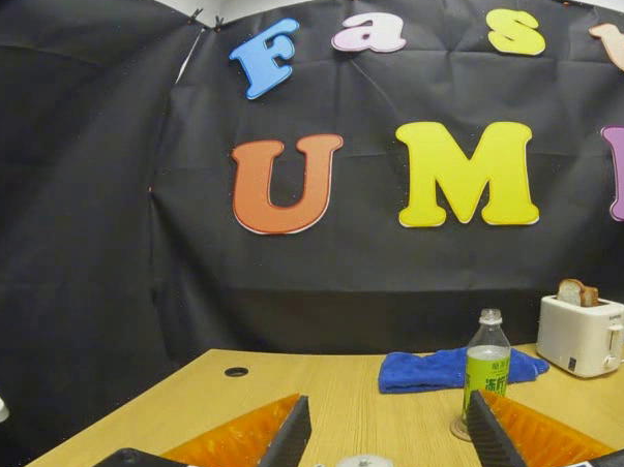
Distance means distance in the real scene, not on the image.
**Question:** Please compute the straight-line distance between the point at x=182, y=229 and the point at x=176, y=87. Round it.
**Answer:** Approximately 0.59m.

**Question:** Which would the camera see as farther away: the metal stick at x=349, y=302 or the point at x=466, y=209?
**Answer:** No metal stick in this image.

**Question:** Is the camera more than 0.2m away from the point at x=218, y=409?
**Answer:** Yes.

